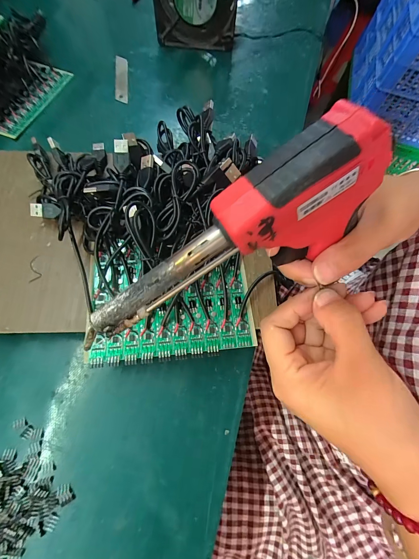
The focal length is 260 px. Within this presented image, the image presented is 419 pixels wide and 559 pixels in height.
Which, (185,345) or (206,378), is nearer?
(185,345)

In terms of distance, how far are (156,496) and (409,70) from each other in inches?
39.20

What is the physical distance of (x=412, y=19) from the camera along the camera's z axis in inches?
24.40

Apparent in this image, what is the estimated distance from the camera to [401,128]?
78.4 centimetres

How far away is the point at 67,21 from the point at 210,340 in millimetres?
754

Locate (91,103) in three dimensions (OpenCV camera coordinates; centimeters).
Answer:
(-16.2, -24.2, 35.8)

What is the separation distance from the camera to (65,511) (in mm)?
200

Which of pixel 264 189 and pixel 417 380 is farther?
pixel 417 380

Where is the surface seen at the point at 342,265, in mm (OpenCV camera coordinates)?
(84, -9, 165)

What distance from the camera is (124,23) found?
47.8cm

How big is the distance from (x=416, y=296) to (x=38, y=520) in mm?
322

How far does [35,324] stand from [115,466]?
0.442ft

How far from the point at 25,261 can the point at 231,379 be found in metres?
0.22

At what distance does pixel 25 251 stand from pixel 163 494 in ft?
0.79

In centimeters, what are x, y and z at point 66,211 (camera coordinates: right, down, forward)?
(-12.2, -5.8, 22.2)

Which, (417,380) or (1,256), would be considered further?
(1,256)

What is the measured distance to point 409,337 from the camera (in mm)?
173

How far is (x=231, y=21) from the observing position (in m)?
0.40

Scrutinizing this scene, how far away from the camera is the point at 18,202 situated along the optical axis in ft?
0.86

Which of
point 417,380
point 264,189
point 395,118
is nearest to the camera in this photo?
point 264,189

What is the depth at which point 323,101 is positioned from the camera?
107.5 centimetres

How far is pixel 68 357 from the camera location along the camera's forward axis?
24.2 centimetres

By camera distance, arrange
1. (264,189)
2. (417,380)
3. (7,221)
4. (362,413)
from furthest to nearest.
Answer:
1. (7,221)
2. (417,380)
3. (362,413)
4. (264,189)
